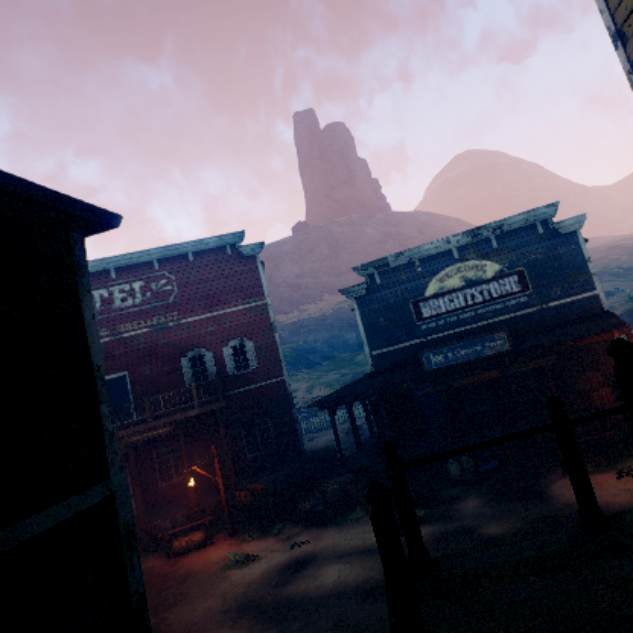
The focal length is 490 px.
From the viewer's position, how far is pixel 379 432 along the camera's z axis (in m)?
20.9

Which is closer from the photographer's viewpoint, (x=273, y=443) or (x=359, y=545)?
(x=359, y=545)

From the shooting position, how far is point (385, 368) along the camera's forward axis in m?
21.5

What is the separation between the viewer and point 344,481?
19.0 metres

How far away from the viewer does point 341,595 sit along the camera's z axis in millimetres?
12522

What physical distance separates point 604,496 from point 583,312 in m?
8.03

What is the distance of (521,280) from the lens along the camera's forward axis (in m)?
19.3

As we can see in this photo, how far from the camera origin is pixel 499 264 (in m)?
19.6

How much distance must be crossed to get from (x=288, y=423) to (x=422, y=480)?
828 cm

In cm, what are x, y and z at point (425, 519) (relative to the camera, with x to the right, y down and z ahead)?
(337, 605, 1533)

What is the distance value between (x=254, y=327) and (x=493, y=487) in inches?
553

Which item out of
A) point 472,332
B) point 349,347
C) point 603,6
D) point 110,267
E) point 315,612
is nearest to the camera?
point 603,6

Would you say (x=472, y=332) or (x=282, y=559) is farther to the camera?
(x=472, y=332)

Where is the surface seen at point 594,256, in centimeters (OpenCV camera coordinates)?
(4512, -965, 7387)

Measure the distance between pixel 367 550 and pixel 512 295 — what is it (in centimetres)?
1101

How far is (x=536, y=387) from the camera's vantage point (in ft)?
63.1

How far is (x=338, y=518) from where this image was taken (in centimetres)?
1734

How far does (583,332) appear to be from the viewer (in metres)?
16.8

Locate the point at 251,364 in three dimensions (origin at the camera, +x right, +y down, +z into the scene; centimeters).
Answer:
(-311, 227, 2551)

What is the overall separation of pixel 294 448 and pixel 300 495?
353 cm

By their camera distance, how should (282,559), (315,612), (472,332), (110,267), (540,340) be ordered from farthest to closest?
(110,267), (472,332), (540,340), (282,559), (315,612)

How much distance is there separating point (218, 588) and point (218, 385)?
8.36 m

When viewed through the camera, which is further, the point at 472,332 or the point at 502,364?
the point at 472,332
